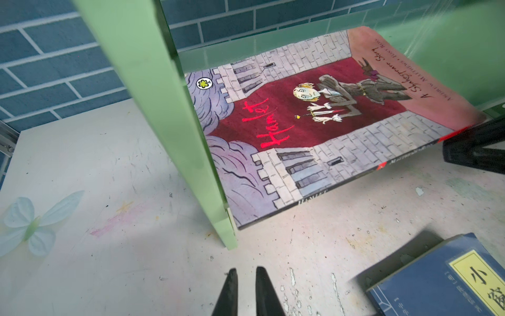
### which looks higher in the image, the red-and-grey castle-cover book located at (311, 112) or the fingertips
the red-and-grey castle-cover book located at (311, 112)

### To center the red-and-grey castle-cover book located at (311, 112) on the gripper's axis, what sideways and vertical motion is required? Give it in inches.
right by 1.8in / up by 2.7in

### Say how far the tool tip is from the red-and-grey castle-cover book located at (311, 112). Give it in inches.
4.1in

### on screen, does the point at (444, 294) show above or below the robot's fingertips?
below

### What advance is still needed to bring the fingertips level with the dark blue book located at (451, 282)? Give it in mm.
47mm

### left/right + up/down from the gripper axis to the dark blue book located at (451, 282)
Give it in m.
right by 0.204m / down by 0.079m

